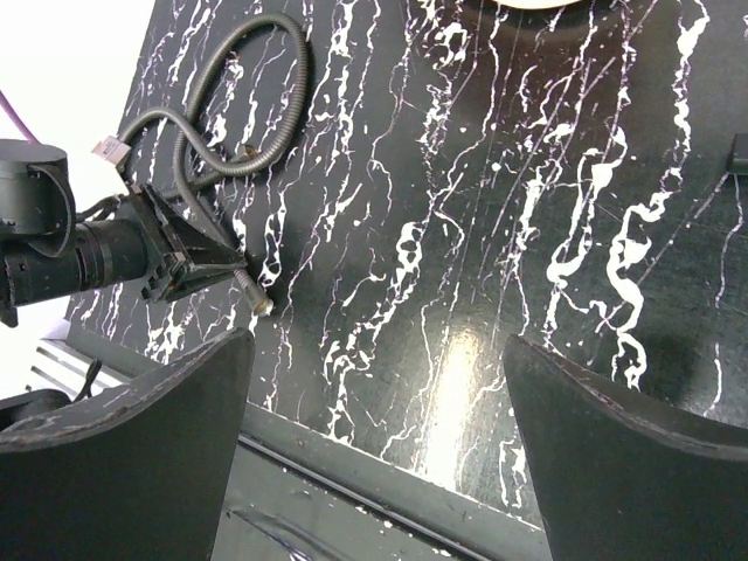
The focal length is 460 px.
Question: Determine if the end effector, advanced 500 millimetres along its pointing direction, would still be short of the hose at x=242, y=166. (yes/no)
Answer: No.

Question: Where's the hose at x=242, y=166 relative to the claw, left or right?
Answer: Pretty sure it's left.

